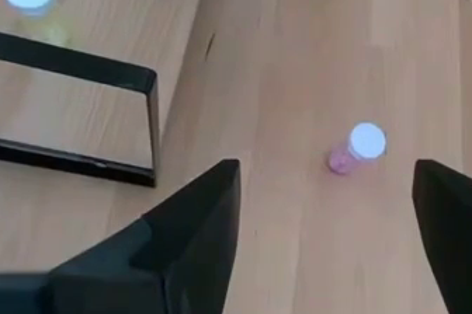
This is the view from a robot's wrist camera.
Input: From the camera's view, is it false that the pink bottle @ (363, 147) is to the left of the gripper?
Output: Yes.
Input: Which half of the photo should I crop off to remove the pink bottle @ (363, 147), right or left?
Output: Right.
